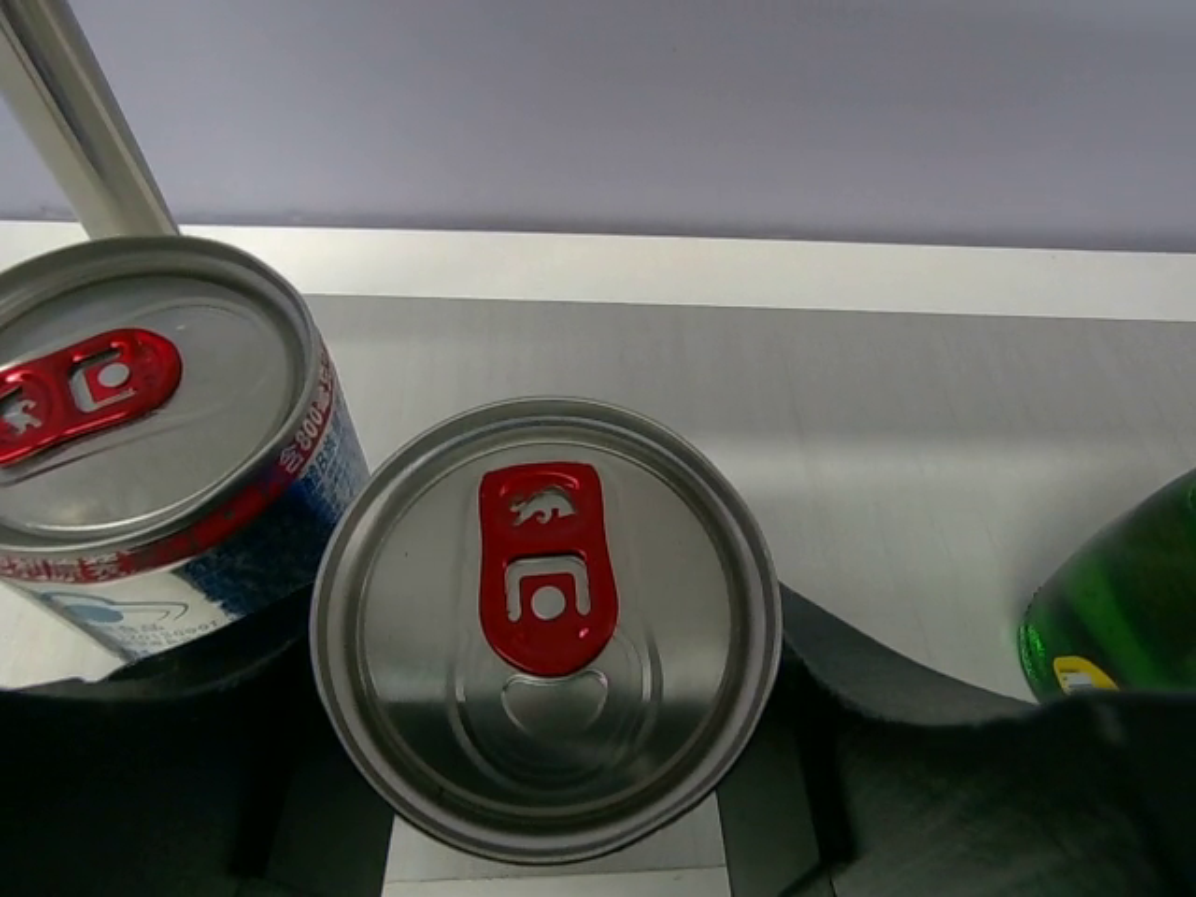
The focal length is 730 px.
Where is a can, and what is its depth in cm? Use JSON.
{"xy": [546, 612], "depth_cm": 8.3}
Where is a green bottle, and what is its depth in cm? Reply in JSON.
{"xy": [1110, 621], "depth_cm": 19.1}
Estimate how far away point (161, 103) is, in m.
0.327
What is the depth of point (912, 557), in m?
0.240
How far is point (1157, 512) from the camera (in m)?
0.186
